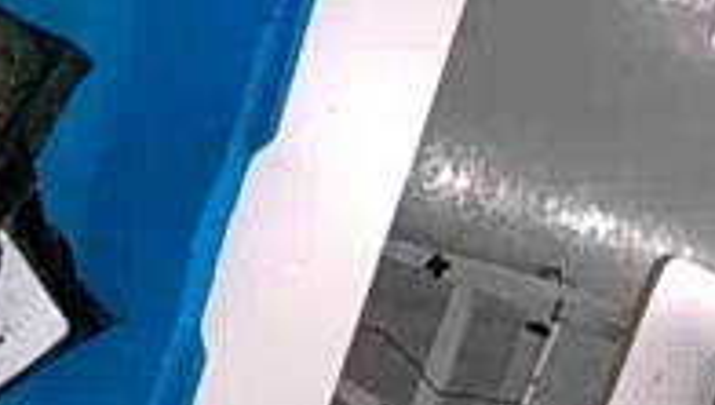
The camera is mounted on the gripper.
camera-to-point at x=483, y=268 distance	1.28 m.
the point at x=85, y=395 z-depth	0.32 m.
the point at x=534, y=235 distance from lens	2.25 m.
